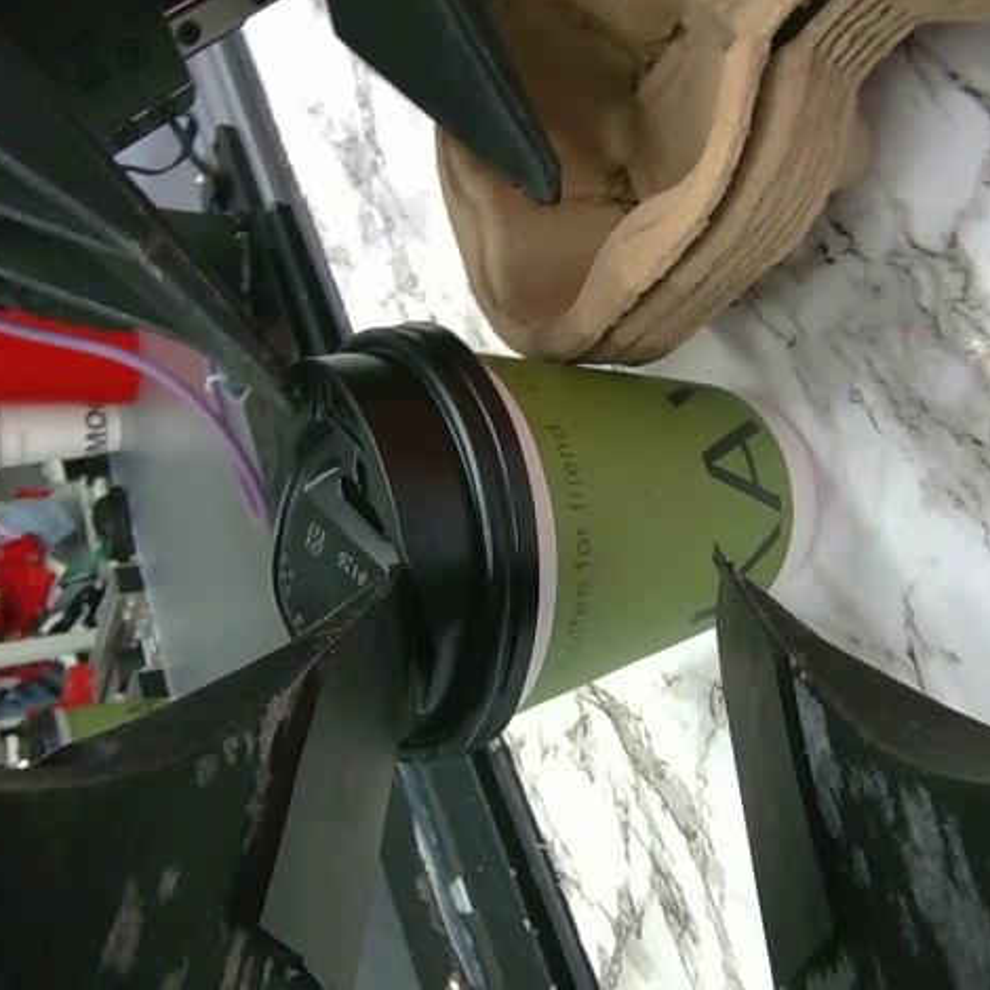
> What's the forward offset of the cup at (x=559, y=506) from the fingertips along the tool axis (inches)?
0.6
